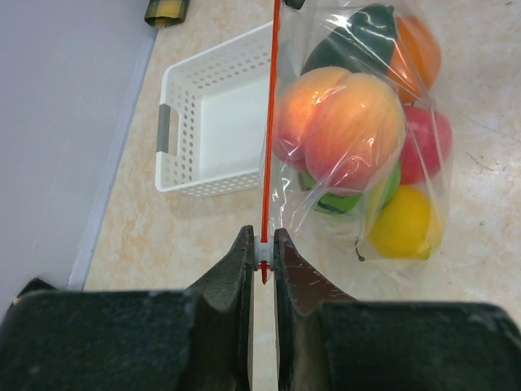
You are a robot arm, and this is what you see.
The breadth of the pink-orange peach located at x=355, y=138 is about 5.0 centimeters.
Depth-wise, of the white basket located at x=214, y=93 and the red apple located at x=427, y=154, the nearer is the red apple.
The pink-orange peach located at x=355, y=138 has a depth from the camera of 16.4 centimeters.
